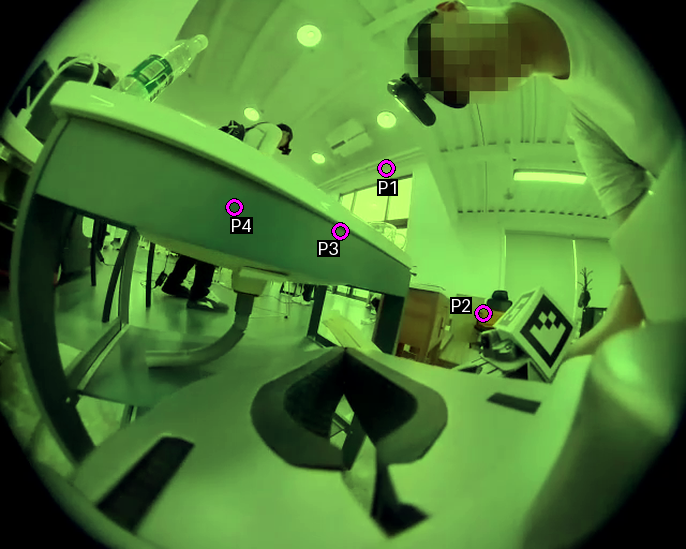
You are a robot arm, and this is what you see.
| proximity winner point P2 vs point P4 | point P4 |
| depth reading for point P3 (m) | 0.23 |
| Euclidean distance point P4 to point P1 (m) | 6.02 |
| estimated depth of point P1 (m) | 4.82 |
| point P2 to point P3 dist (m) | 3.54 |
